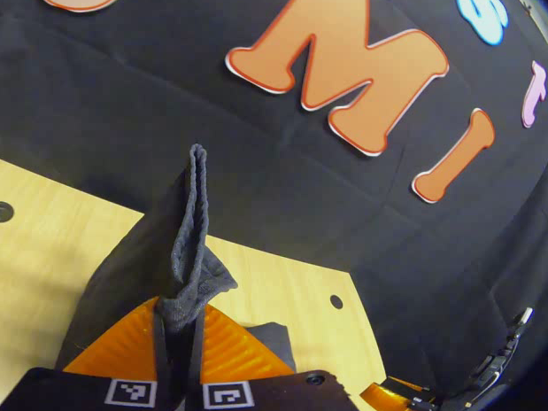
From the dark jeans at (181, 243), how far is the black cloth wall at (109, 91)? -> 44.3 centimeters.
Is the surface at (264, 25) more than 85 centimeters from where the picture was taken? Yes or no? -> No.
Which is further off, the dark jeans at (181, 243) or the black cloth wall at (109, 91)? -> The black cloth wall.
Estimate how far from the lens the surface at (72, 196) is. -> 50.4 centimeters.
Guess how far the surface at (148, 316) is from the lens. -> 11.8 centimeters.
